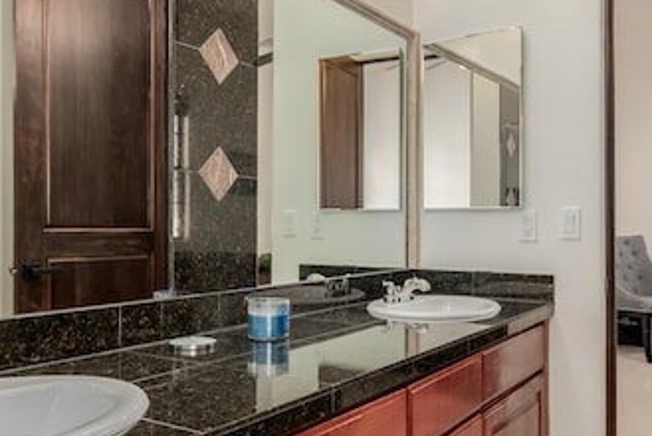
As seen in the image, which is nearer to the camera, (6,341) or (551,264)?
(6,341)

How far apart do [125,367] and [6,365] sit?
0.70ft

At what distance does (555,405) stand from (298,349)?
1305 mm

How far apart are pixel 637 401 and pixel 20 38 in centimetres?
386

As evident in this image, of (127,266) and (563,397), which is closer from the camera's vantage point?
(127,266)

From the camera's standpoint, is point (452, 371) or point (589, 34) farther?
point (589, 34)

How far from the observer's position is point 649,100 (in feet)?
17.2

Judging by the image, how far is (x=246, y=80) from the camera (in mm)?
1852

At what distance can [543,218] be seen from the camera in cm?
234

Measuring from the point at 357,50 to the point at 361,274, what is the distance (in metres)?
0.86

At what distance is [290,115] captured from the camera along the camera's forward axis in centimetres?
206

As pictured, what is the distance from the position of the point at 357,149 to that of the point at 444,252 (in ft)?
1.87

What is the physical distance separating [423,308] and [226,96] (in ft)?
3.23

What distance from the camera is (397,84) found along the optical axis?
2.63 metres

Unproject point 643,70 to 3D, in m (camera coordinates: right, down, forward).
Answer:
(2.74, -1.27, 5.28)

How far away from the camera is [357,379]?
3.87ft

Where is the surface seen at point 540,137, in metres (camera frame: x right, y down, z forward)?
(0.82, -0.31, 2.35)

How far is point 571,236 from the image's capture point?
7.47ft

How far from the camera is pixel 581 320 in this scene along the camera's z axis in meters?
2.25

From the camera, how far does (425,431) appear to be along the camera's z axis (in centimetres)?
142

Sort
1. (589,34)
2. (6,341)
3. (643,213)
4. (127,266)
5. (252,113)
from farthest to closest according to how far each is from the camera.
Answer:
(643,213), (589,34), (252,113), (127,266), (6,341)

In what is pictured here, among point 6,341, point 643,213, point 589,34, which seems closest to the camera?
point 6,341

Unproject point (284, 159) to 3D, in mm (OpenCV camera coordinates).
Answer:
(-130, -187, 2024)
